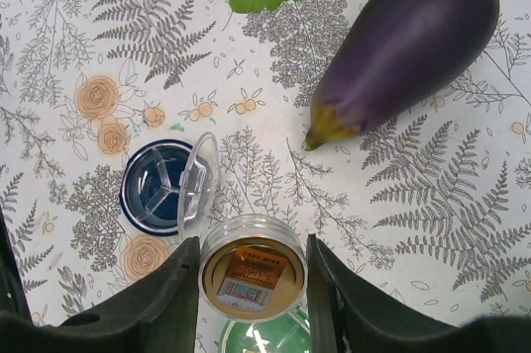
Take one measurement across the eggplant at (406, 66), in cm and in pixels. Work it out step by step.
Physical size: about 7.0 cm
Opposite edges: (357, 17), (434, 93)
Size in the image = sqrt((434 - 357)^2 + (93 - 17)^2) = 108 px
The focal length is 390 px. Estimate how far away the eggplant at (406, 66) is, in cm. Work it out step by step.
Distance = focal length * physical size / size in the image = 390 * 7.0 / 108 = 25.3 cm
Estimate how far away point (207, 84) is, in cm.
31.7
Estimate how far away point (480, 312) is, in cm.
25.9
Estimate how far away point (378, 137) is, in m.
0.288
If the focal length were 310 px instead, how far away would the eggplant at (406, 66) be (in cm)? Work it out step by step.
Distance = focal length * physical size / size in the image = 310 * 7.0 / 108 = 20.1 cm
